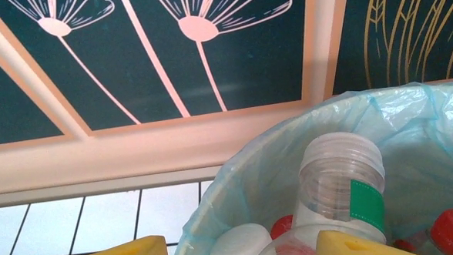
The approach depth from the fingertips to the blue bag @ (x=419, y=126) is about 95 mm.
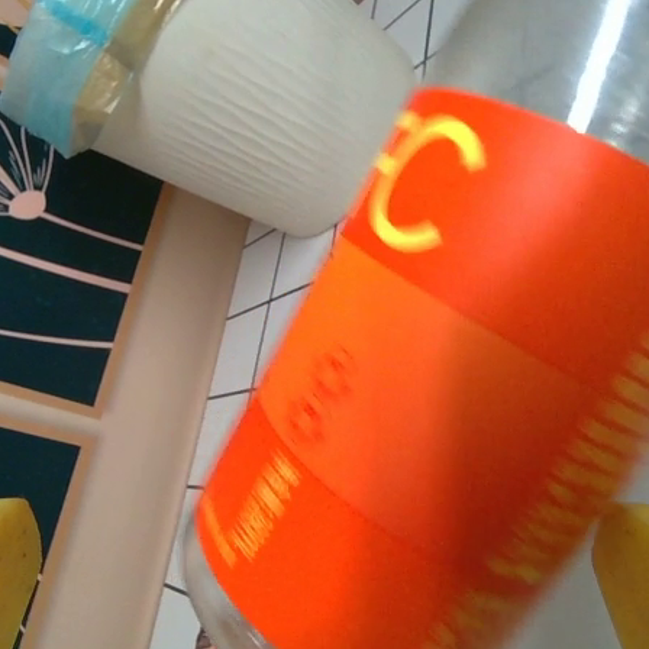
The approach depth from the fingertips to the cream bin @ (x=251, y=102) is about 432 mm.
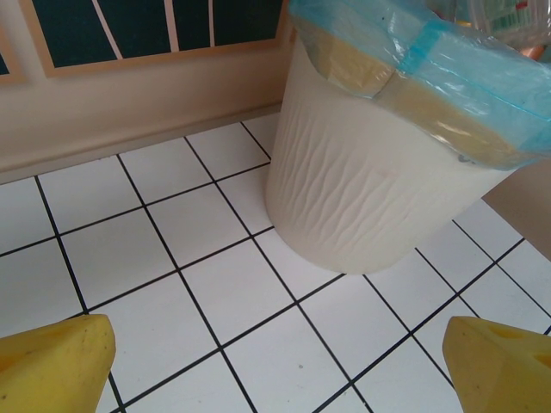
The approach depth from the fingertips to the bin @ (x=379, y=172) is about 207 mm.
